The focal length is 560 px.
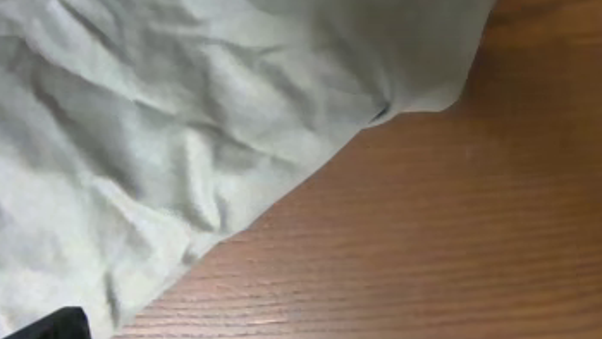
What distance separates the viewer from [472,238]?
0.278 m

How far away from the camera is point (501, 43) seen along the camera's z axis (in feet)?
0.920

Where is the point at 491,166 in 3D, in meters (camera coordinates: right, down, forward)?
(0.098, -0.002, 0.279)

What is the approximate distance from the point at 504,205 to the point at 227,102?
15.0 cm

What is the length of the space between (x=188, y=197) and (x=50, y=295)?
8.1 cm

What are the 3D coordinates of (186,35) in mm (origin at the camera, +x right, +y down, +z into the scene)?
(-57, -68, 285)

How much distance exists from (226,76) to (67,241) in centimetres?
11.2

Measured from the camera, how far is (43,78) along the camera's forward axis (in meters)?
0.286

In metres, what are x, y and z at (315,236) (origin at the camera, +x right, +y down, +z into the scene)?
(0.008, 0.033, 0.281)

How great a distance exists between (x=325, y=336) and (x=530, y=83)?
0.545 ft

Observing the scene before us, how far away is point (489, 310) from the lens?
27.7cm

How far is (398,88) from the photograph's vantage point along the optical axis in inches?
11.07

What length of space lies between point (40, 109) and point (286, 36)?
0.126m

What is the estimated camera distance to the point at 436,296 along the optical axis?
0.278 metres

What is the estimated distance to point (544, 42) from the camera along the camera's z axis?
280 mm

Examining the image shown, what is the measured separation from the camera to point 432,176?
0.280 meters

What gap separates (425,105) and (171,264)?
0.150m

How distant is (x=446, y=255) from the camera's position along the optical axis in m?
0.279
